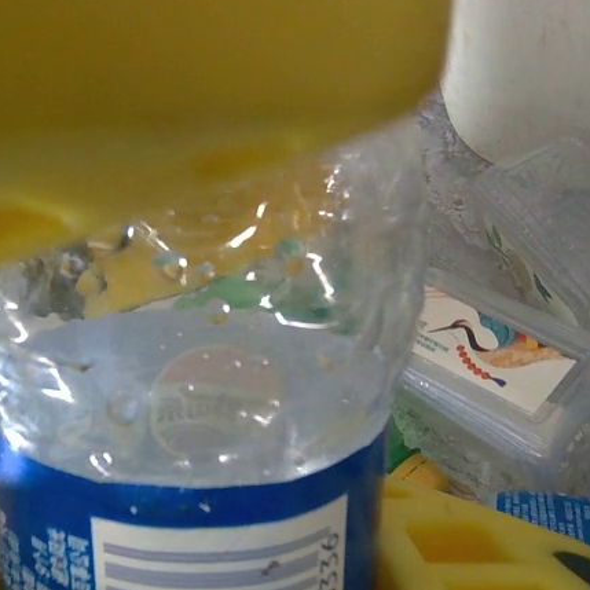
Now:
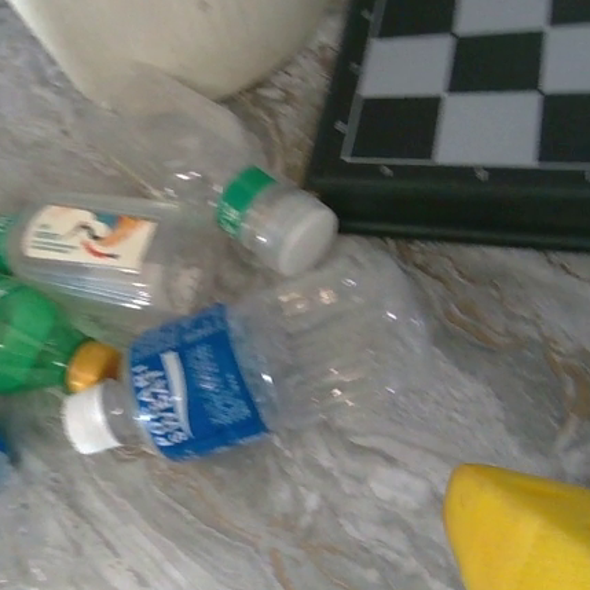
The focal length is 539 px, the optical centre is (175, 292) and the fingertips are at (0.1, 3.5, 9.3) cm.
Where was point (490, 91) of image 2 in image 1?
out of view
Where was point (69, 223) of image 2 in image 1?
[445, 316]
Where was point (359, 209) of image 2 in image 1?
out of view
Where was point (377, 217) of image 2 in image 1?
out of view
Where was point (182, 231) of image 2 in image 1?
out of view
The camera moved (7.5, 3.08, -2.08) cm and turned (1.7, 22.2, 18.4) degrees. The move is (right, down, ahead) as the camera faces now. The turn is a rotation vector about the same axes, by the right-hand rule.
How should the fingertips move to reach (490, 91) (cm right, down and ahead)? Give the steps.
In image 1: out of view, so can't triangulate
Estimated depth ≈ 25.0 cm
Right of the camera ≈ 14.8 cm
Down from the camera ≈ -9.4 cm
From the fingertips = (right, down, depth) - fingertips = (14.8, -9.4, 25.0) - (0.1, 3.5, 9.3) = (14.7, -12.9, 15.7) cm
Would closing now pinch that exact spot? no
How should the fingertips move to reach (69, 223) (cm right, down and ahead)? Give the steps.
In image 1: (445, 316)
Lens distortion: small
With the camera's turn undone = (445, 316) rotated by (-1.7, -22.2, -18.4) degrees = (217, 282)
Parallax in x = 217 - 69 = 148 px
Pixels from centre = 217 - 175 = 42 px
Depth = (focal length * move right - pixels from centre * move ahead) / parallax = (539 * 7.5 - 42 * (-2.08)) / 148 = (4042.5 - (-87.36)) / 148 = 4129.86 / 148 = 27.9 cm
Right of the camera = (x - centre x) * depth / focal length = (69 - 175) * 27.9 / 539 = -5.5 cm
Down from the camera = (y - centre y) * depth / focal length = (223 - 292) * 27.9 / 539 = -3.6 cm
From the fingertips = (right, down, depth) - fingertips = (-5.5, -3.6, 27.9) - (0.1, 3.5, 9.3) = (-5.6, -7.1, 18.6) cm
Would closing now pinch that exact spot? no
